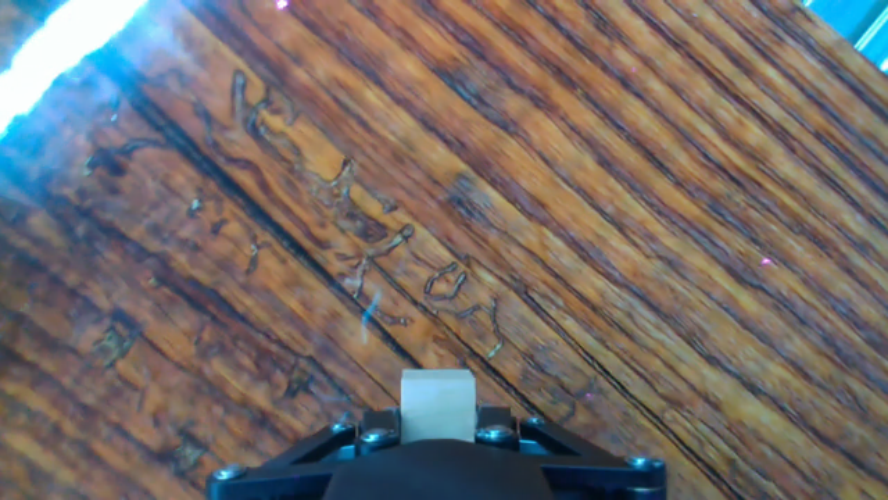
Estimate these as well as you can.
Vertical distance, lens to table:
35.6 centimeters
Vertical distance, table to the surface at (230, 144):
0.0 centimeters
